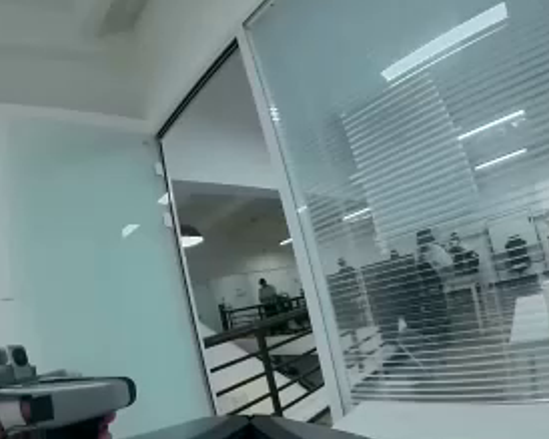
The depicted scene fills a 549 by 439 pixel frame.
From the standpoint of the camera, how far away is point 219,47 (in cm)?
133.6

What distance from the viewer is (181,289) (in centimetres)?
163.6

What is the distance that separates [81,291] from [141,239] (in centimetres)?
43.2

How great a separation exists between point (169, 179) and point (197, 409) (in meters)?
1.382

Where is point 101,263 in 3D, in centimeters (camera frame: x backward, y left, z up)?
(-140.0, 88.8, -20.5)

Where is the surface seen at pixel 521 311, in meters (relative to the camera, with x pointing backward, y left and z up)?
(-0.596, -0.601, -0.198)

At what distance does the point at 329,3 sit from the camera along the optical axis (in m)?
0.966

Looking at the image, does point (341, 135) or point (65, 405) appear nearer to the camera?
point (65, 405)

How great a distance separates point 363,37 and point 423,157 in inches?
16.85

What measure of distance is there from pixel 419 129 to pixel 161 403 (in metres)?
1.654

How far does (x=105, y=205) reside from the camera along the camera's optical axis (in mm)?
1517

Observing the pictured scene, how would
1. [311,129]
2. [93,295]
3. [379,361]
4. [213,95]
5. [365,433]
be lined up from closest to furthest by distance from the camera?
[365,433]
[379,361]
[311,129]
[93,295]
[213,95]

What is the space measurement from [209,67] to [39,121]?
995 mm

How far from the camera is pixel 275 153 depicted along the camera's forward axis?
112.8 cm

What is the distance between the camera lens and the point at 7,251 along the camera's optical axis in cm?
112.4

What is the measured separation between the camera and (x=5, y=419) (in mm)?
136

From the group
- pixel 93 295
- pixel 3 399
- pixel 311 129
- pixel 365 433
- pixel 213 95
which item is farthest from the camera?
pixel 213 95

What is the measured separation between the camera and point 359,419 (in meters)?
0.720

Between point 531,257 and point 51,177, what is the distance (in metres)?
1.956

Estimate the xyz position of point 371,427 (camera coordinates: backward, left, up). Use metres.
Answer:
(-0.661, -0.266, -0.537)

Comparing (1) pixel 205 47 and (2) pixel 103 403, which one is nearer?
(2) pixel 103 403

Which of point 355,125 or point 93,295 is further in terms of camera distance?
point 93,295

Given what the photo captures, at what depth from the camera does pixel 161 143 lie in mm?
1860
